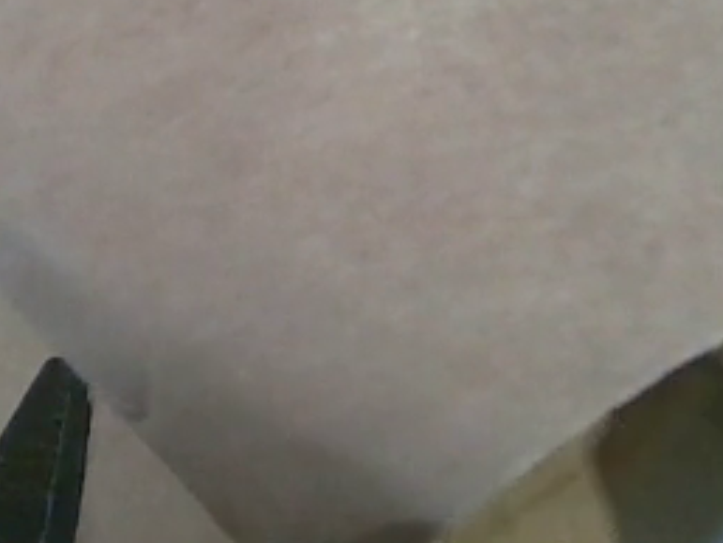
The scene depth at the spot at (49,471) is 4 in.
Measured from the camera, the spot at (85,519) is 4 in away.
The picture puts the spot at (7,488) at a depth of 4 in.
The depth of the spot at (156,496) is 4 in.
In this image, the depth of the spot at (119,451) is roughly 4 in.
